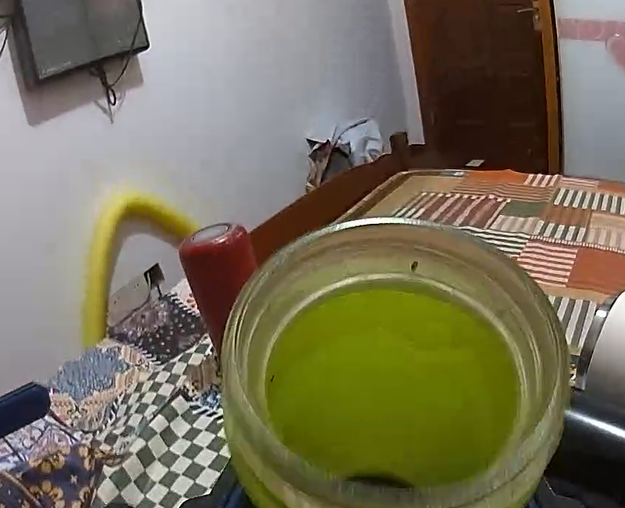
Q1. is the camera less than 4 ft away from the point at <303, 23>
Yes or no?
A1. No.

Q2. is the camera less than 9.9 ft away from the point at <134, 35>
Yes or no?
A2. Yes.

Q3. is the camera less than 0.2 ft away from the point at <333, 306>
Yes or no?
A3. No.

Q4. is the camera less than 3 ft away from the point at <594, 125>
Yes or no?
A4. No.

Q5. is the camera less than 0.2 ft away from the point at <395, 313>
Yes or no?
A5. No.

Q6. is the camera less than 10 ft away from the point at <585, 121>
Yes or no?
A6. Yes.

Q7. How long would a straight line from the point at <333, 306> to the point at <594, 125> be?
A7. 7.0 ft.

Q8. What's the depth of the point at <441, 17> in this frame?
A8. 8.1 ft.

